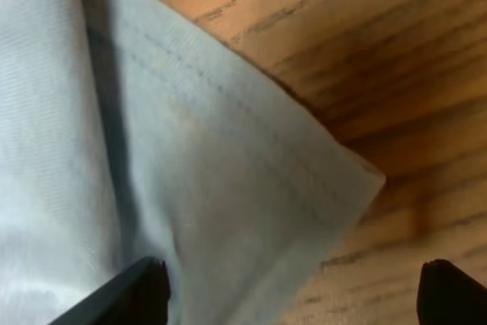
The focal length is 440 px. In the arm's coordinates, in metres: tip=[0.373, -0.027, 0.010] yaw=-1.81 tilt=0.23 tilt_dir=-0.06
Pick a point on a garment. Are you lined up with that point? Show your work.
Garment: at (57, 164)
Where the gripper would land: (294, 241)
Error right in the image ≈ -0.058 m
Error up in the image ≈ 0.021 m
Image right, in the arm's axes = (cos(yaw), sin(yaw)) = (cos(-1.81), sin(-1.81)) = (-0.237, -0.972)
Image up, in the arm's axes = (-sin(yaw), cos(yaw)) = (0.972, -0.237)
Move = error right × image right + error up × image up = -0.058 × (-0.237, -0.972) + 0.021 × (0.972, -0.237) = (0.034, 0.051) m
Target = tip + move = (0.373, -0.027) + (0.034, 0.051) = (0.407, 0.024) m
Distance to move = √(0.034² + 0.051²) = 0.061 m
Lined up (within 0.02 m)? 0.061 ≥ 0.02, so no
